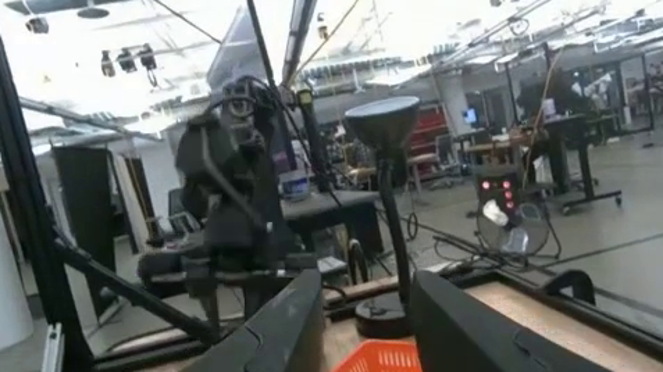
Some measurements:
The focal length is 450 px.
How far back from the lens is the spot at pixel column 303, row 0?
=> 4308 mm.
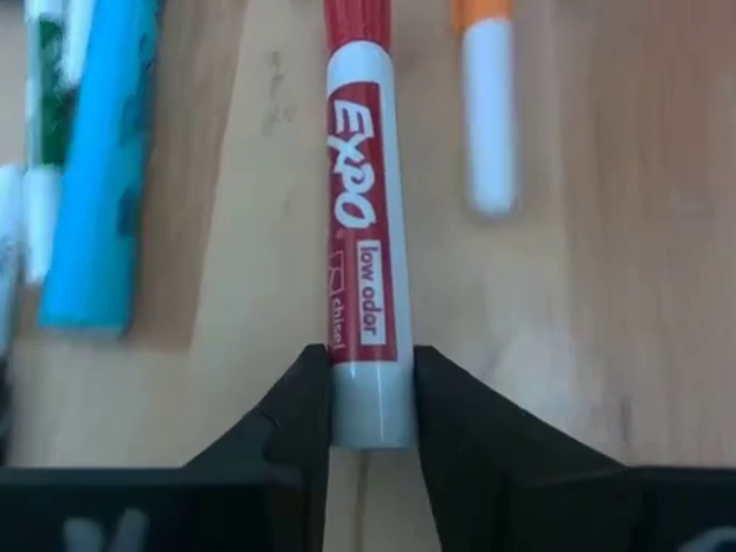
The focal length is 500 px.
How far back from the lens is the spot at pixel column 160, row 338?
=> 114 mm.
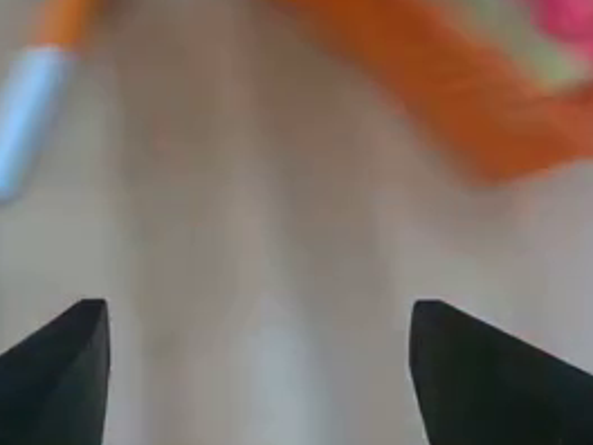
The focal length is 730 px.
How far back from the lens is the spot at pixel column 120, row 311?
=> 202 mm.
